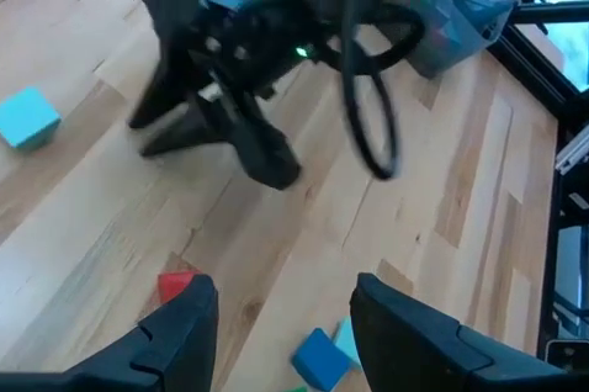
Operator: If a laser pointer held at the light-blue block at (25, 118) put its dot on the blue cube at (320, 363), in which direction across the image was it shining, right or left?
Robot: right
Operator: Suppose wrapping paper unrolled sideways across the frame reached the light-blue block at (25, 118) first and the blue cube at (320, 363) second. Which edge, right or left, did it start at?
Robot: left
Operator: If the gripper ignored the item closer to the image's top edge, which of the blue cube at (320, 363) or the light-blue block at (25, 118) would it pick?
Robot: the blue cube
